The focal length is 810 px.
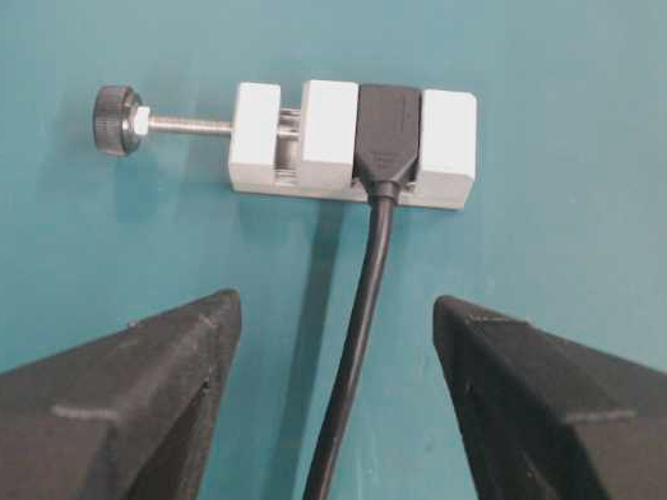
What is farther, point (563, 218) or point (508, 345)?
point (563, 218)

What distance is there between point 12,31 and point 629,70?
19.1 cm

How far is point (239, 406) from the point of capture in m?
0.210

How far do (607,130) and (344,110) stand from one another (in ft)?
0.275

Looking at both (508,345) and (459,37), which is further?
(459,37)

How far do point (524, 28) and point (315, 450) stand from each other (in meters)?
0.147

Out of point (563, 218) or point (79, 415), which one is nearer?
point (79, 415)

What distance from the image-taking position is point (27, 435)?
7.6 centimetres

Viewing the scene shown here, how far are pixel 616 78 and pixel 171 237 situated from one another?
14.3cm

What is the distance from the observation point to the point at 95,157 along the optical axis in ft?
0.767

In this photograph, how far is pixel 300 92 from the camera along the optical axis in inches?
9.62

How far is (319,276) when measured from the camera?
0.224m

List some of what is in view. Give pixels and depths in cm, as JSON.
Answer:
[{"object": "small white vise", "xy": [449, 149], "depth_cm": 21.3}, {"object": "black female connector", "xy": [388, 137], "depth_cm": 21.6}]

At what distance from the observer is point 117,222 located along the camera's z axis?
22.7 cm

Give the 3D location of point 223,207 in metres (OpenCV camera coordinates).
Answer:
(-0.031, -0.012, 0.230)

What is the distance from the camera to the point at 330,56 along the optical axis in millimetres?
249

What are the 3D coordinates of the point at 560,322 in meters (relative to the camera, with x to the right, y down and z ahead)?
(0.062, 0.020, 0.223)

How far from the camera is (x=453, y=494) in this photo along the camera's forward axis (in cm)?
20.5
